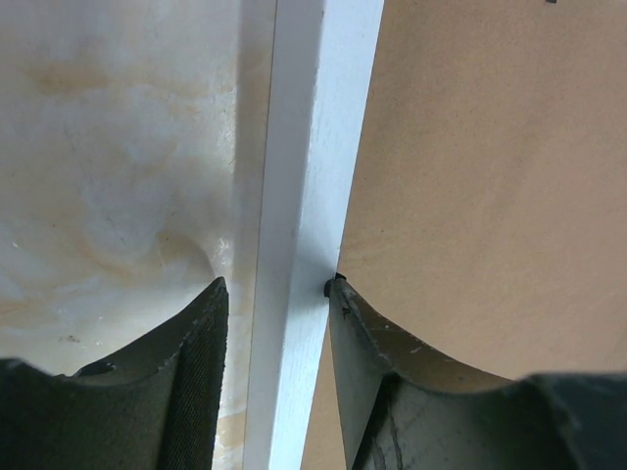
[request] In this picture, how far from the camera is the spot at [350, 393]?
A: 56 millimeters
B: 205 millimeters
C: 107 millimeters
D: 392 millimeters
[reply] C
[request] Taking depth into account, what's the distance between the spot at [257, 79] and the spot at [572, 228]?
A: 669 millimeters
B: 391 millimeters
C: 228 millimeters
[reply] C
[request] Give me the range from the camera to the spot at [257, 79].
A: 58 millimeters
B: 126 millimeters
C: 274 millimeters
[reply] B
[request] Which one's nearer, the spot at [63, 20] or the spot at [572, 228]?
A: the spot at [63, 20]
B: the spot at [572, 228]
[reply] A
[request] From the spot at [474, 152], how far is the spot at [185, 417]?
A: 69 millimeters
B: 165 millimeters
C: 44 millimeters
D: 106 millimeters
[reply] B
[request] Between the spot at [350, 393] and the spot at [63, 20], what's the distance?
A: 60 millimeters
B: 114 millimeters
C: 217 millimeters
D: 31 millimeters
[reply] B
[request] which is deeper the spot at [185, 417] or the spot at [360, 57]
A: the spot at [185, 417]
B: the spot at [360, 57]
[reply] B
[request] What depth does the camera see the spot at [474, 152] at?
A: 339 millimeters
B: 191 millimeters
C: 108 millimeters
[reply] B
